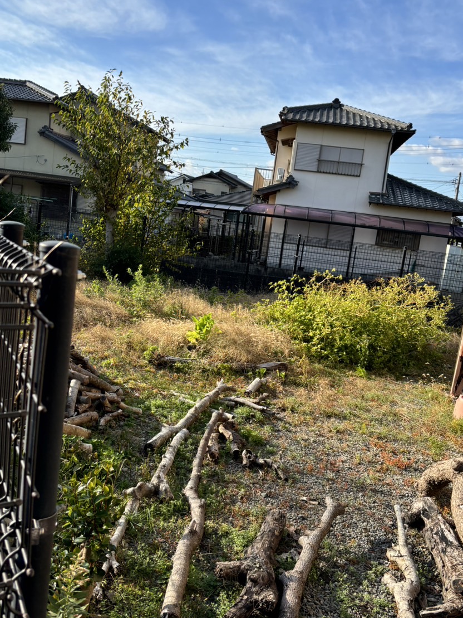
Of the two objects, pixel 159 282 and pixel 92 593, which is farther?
pixel 159 282

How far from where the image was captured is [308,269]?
18156mm

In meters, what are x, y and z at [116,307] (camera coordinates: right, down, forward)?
(-1.96, -0.03, 9.27)

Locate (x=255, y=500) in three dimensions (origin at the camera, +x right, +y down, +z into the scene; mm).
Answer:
(185, 1481, 4287)

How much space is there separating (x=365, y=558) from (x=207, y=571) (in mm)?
1112

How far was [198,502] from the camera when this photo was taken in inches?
154

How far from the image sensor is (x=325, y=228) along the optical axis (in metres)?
21.4

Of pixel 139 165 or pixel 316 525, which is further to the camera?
pixel 139 165

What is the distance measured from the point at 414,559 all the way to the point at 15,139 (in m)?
24.4

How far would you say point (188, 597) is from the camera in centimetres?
306

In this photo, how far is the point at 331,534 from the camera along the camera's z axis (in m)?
3.94

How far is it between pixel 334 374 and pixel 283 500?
3.89 m

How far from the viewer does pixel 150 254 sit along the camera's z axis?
13.9 metres

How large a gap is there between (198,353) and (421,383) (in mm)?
3315

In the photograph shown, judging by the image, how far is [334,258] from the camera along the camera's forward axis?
19.6 meters

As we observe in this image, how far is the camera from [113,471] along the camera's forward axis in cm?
401

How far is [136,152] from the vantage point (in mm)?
13745

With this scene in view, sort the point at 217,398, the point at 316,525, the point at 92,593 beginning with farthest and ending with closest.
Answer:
the point at 217,398 → the point at 316,525 → the point at 92,593

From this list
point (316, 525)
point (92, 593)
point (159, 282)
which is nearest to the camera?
point (92, 593)

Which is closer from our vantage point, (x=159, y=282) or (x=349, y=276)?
(x=159, y=282)

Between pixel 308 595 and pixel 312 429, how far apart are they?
106 inches

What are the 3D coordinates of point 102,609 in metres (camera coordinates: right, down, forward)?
(-0.67, 1.55, 2.82)

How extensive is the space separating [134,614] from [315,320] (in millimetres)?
6479
